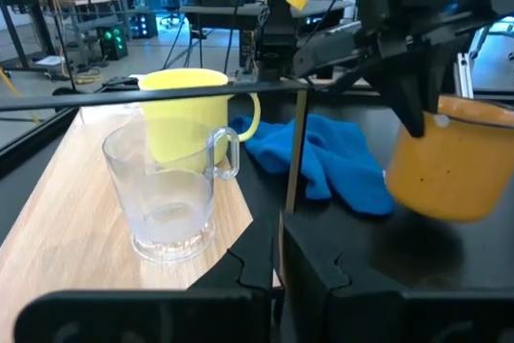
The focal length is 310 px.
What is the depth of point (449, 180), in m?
0.266
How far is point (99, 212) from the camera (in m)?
0.281
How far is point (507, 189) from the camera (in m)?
0.379
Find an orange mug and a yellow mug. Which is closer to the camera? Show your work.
Orange mug: pixel (451, 168), depth ≈ 26.1 cm
Yellow mug: pixel (204, 110), depth ≈ 29.4 cm
Depths: 26.1 < 29.4
Closer: orange mug
